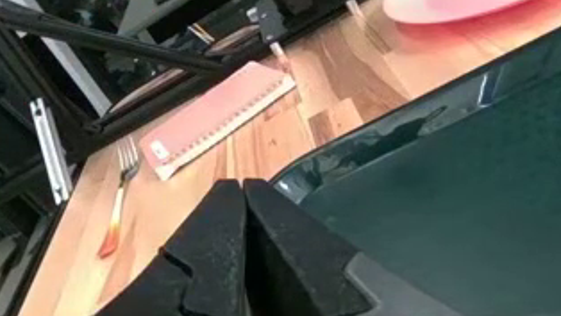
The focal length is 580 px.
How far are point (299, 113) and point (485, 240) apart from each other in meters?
0.28

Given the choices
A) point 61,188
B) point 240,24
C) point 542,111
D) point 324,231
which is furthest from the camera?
point 240,24

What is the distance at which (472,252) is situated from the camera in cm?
33.5

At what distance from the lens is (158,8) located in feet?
3.68

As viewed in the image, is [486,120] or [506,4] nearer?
[486,120]

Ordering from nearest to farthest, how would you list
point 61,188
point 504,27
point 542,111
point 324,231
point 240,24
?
point 324,231 < point 542,111 < point 504,27 < point 61,188 < point 240,24

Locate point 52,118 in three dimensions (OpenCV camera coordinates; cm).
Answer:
(-31.8, -5.4, 77.2)

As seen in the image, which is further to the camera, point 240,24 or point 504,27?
point 240,24

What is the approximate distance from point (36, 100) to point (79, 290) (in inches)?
13.72

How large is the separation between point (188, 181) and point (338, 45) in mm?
238

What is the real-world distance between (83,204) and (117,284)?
8.56 inches

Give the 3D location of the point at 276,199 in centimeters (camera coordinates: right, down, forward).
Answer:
(-0.1, 0.7, 9.7)

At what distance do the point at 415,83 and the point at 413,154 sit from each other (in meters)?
0.11

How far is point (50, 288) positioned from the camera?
545 mm

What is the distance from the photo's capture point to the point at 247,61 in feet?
2.51

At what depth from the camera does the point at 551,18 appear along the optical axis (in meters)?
0.49

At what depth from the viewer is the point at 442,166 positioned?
0.41m

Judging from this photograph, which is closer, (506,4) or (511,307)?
(511,307)

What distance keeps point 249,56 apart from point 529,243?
1.657ft

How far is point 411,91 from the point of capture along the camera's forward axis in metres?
0.51

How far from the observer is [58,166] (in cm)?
73.9

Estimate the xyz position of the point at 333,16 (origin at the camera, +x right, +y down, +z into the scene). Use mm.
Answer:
(66, -183, 753)

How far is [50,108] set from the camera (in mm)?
772
